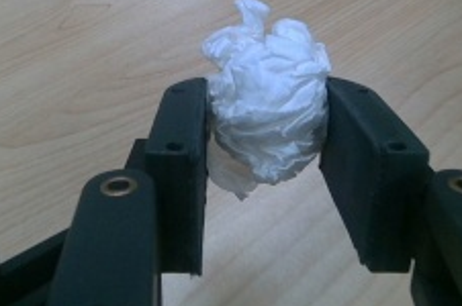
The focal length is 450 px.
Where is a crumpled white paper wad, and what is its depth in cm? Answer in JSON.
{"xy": [266, 94], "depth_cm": 9.5}
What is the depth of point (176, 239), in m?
0.077
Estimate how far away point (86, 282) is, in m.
0.051
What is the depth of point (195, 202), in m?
0.076
